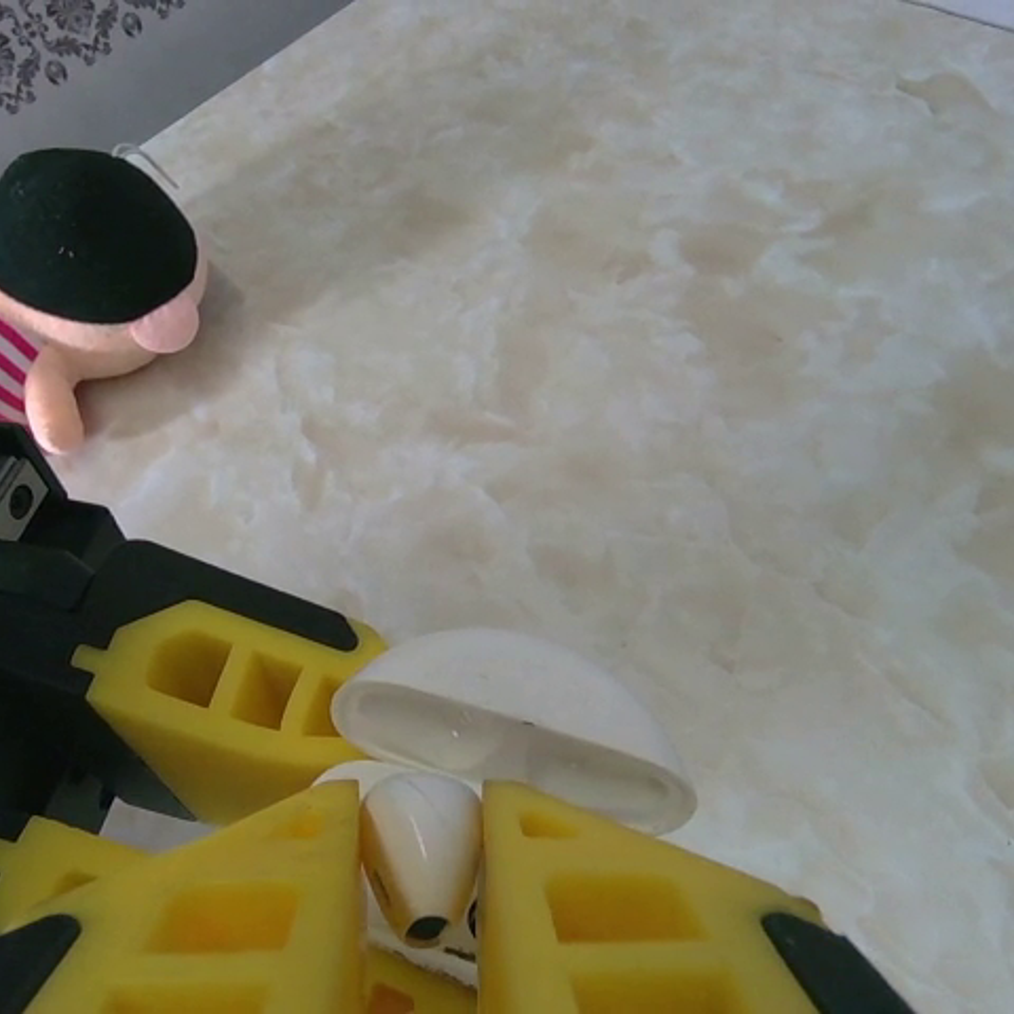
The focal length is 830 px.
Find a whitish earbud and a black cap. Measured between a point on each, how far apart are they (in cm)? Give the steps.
Whitish earbud: pixel (421, 818), depth ~ 8.4 cm
Black cap: pixel (87, 241), depth ~ 36.2 cm
Gap across the image ~ 20.8 cm
Depth gap = 36.2 - 8.4 = 27.8 cm
Straight-line distance = sqrt(gap across the image**2 + depth gap**2) = sqrt(20.8**2 + 27.8**2) = 34.7 cm
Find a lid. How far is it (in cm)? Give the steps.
Pixel: (478, 706)
Edge pixels: (360, 672), (677, 757)
Span in the image = sqrt((677 - 360)**2 + (757 - 672)**2) = 328 px
Real span ~ 4.0 cm
Depth = focal length * real span / span in the image = 830 * 4.0 / 328 = 10.1 cm
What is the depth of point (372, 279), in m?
0.425
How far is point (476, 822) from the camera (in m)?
0.086
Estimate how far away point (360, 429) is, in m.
0.377
